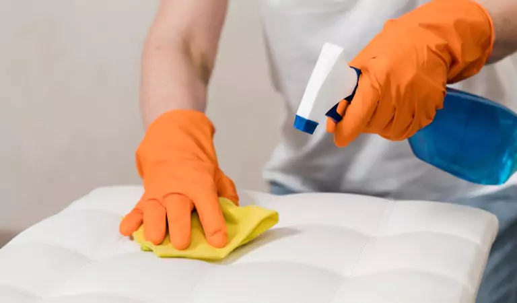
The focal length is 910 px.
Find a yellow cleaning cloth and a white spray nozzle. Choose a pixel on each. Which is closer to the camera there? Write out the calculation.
Yellow cleaning cloth: at (236, 233), depth ≈ 114.0 cm
White spray nozzle: at (325, 87), depth ≈ 97.2 cm
Comparison: 97.2 < 114.0
Answer: white spray nozzle
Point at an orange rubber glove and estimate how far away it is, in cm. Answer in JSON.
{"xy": [180, 181], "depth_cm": 120.8}
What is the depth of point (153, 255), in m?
1.122
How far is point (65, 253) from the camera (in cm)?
114.4
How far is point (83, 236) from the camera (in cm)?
118.7
